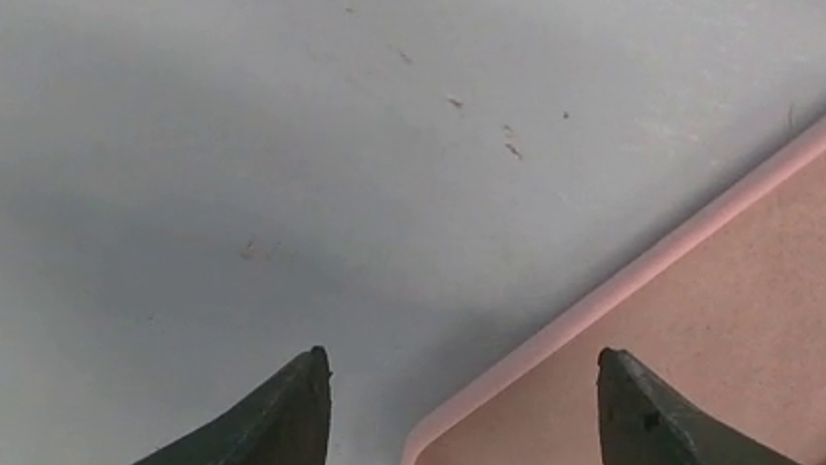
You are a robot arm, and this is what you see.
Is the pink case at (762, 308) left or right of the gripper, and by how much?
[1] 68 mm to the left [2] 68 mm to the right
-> 2
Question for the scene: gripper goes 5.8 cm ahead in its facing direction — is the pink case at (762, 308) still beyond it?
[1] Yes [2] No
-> 2
